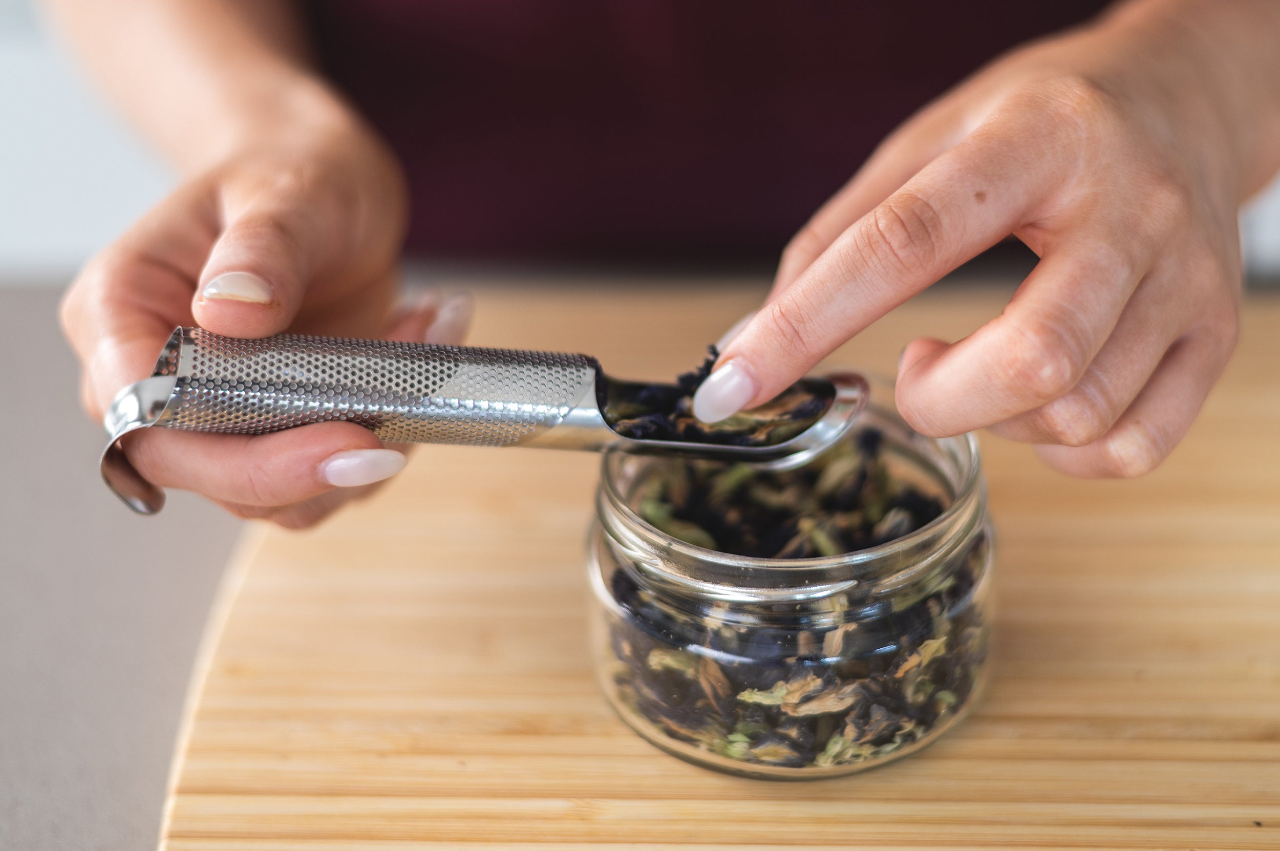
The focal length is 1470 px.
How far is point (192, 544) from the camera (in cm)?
40.1
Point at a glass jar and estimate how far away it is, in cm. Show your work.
Pixel: (799, 623)
Opposite edges: (595, 662), (987, 593)
Apparent span = √((987 - 595)² + (662 - 593)²) = 398 px
Actual span ≈ 7.9 cm
Depth = focal length × actual span / apparent span = 1470 × 7.9 / 398 = 29.2 cm
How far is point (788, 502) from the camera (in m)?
0.33
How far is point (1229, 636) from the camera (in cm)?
33.4
